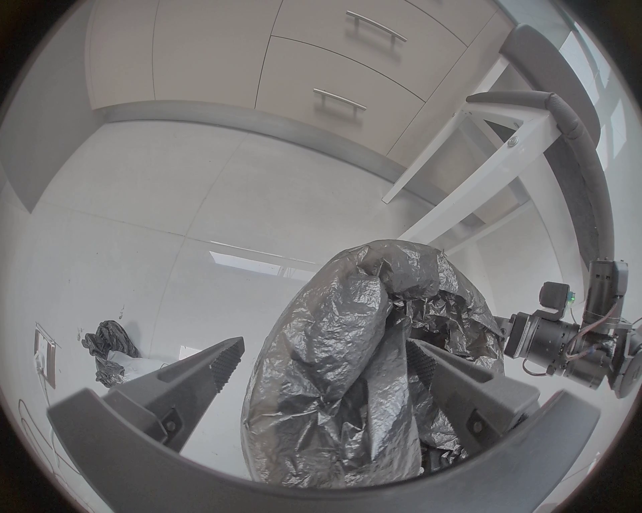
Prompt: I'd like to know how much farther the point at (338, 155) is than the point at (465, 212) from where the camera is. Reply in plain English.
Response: Depth difference is 45 cm.

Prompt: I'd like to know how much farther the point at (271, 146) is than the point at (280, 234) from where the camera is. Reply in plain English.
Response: Depth difference is 13 cm.

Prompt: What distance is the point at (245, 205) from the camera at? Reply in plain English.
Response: The point at (245, 205) sits about 38 cm away.

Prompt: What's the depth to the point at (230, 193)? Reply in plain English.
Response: It's 38 cm away.

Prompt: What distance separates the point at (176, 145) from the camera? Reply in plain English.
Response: Approximately 38 cm.

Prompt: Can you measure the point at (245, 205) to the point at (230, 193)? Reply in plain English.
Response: That's roughly 5 cm.

